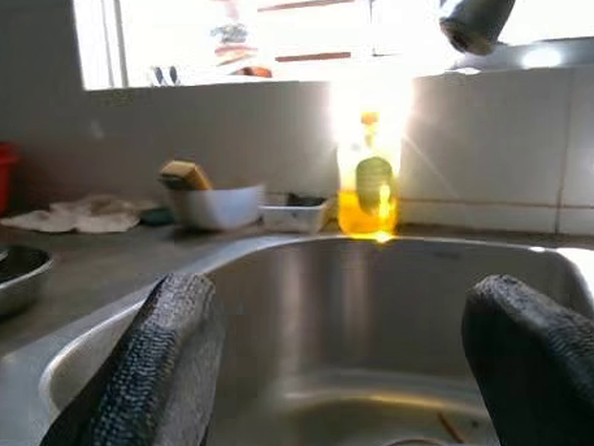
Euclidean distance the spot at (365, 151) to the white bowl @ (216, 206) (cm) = 19
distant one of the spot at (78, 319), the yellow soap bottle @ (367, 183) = yellow soap bottle @ (367, 183)
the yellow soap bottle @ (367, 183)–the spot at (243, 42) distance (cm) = 45
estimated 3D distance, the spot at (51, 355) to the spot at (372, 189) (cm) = 40
